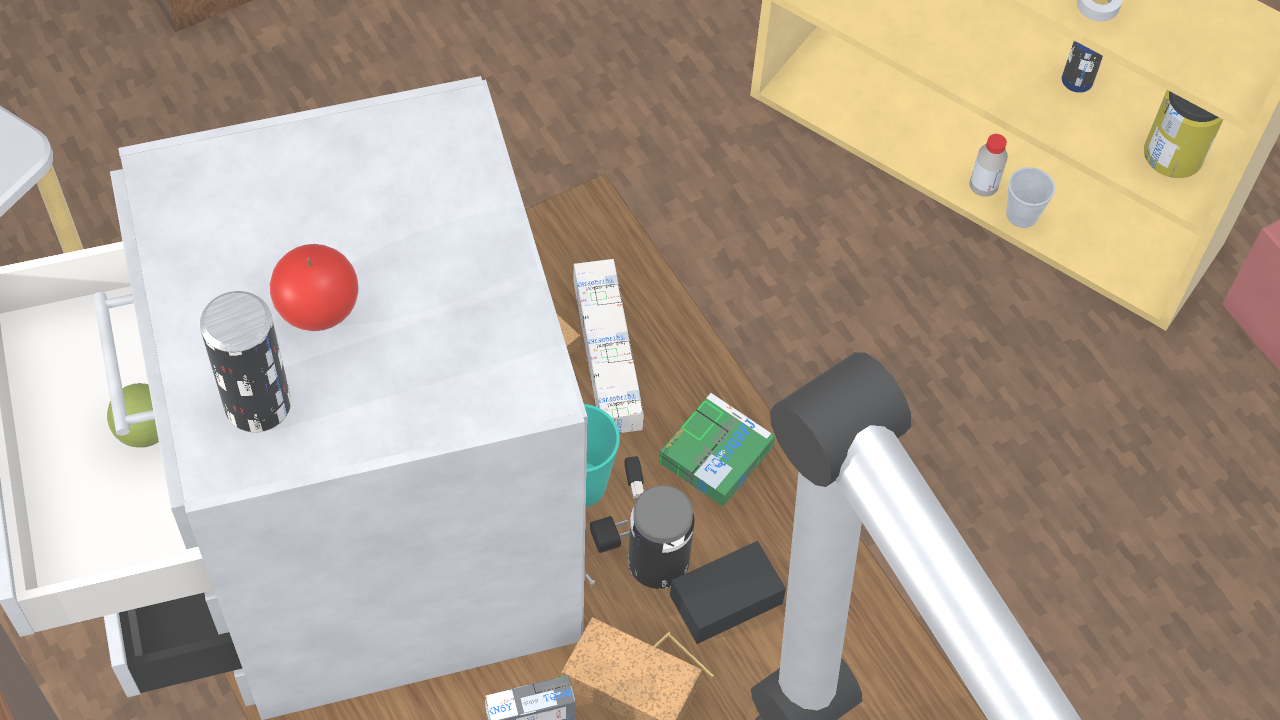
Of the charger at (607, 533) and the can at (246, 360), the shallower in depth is the can.
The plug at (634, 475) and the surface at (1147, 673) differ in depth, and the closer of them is the plug at (634, 475).
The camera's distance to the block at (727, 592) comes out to 2.01 metres.
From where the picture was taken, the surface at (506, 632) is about 1.95 metres away.
